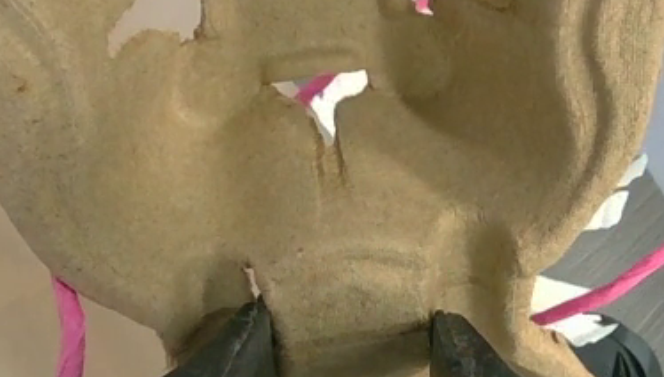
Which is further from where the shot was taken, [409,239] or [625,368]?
[625,368]

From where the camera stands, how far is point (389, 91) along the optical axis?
145 mm

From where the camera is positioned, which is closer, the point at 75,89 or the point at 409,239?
the point at 75,89

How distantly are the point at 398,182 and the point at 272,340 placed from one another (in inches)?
1.45

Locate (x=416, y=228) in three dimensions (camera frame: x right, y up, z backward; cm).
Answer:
(1.5, -0.7, -13.6)

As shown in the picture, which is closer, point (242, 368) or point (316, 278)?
point (242, 368)

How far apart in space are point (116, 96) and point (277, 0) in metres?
0.03

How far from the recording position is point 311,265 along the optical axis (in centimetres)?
13.5

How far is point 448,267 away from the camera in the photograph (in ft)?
0.46

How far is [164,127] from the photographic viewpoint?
13.5cm

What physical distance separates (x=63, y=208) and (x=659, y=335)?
561 millimetres

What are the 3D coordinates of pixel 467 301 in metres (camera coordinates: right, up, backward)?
(0.026, -0.021, -0.142)

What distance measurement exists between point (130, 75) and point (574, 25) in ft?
0.23

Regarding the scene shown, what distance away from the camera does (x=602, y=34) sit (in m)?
0.11

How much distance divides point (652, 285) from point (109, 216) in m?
0.56

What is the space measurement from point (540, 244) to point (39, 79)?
0.277ft

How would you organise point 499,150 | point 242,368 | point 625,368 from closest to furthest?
point 242,368 → point 499,150 → point 625,368

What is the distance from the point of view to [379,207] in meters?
0.14

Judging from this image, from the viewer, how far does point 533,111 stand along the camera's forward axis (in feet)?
0.42

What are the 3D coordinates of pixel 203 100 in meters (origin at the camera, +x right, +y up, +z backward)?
(-0.023, 0.016, -0.140)

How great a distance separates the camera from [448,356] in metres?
0.12

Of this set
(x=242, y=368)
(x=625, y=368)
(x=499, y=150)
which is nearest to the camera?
(x=242, y=368)

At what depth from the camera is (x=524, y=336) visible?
0.14 metres
